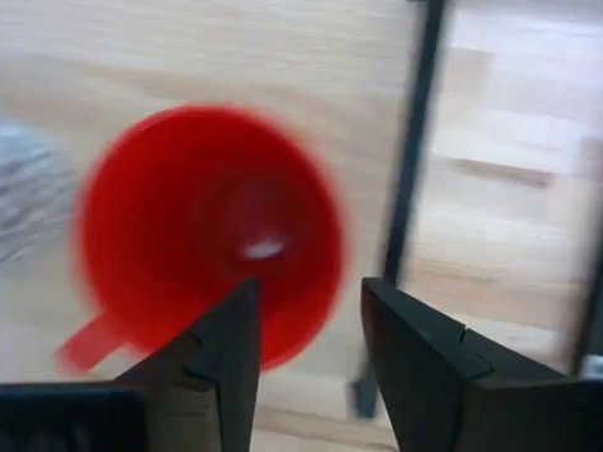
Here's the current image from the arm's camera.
Operator: Need depth of the surface at (x=454, y=425) from the camera. (Unit: centimetres) No need to be exact. Number only.
Robot: 6
Operator: Need depth of the surface at (x=437, y=373) from the camera. (Unit: centimetres) No need to be exact. Number only.
Robot: 7
Operator: Need depth of the surface at (x=460, y=133) from the camera. (Unit: centimetres) No need to be exact. Number only.
Robot: 35
Operator: Need depth of the surface at (x=407, y=28) from the camera. (Unit: centimetres) No need to be exact. Number only.
Robot: 20
Operator: Need depth of the surface at (x=40, y=269) from the camera. (Unit: centimetres) No need to be exact. Number only.
Robot: 39
Operator: Need depth of the surface at (x=373, y=416) from the camera. (Unit: centimetres) No need to be exact. Number only.
Robot: 39
Operator: Tell me the distance between the camera and the surface at (x=465, y=151). (Unit: centimetres) No need to be exact. Number only.
Robot: 36
